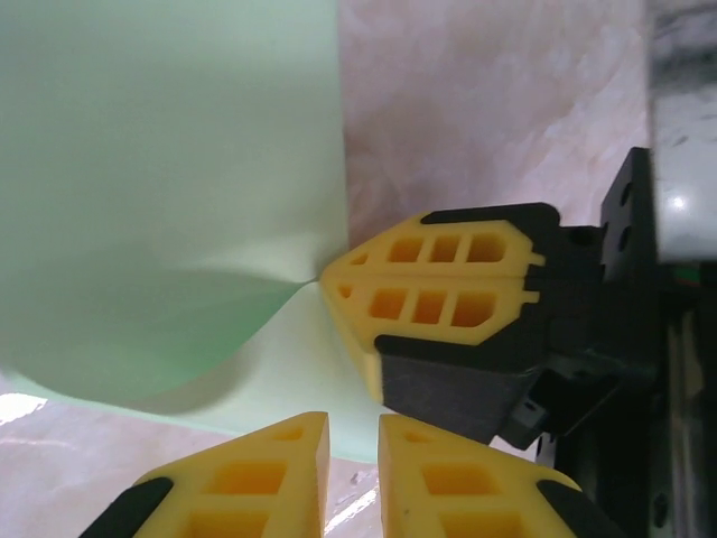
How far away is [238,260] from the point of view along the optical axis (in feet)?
0.397

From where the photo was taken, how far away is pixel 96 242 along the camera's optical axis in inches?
3.88

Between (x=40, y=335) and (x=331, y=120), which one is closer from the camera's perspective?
(x=40, y=335)

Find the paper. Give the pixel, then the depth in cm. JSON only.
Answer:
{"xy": [169, 169], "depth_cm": 10.4}

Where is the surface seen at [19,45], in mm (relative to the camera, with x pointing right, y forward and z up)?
(-61, 81, 42)

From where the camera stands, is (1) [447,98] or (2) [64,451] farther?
(1) [447,98]

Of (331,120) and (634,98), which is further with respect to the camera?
(634,98)

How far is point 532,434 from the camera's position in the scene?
0.352ft

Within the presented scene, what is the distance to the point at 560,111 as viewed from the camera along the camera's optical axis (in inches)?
8.07

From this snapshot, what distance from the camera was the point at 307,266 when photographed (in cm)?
13.7

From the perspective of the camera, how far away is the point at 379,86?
0.135 meters

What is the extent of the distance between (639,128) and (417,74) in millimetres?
201

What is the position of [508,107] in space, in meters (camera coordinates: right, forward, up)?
(0.064, 0.179, 0.068)

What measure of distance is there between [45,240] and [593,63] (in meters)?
0.237

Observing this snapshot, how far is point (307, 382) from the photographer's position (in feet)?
0.493

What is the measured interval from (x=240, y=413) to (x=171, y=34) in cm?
10.4

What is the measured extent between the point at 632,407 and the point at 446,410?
0.133ft

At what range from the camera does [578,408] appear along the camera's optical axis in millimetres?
95
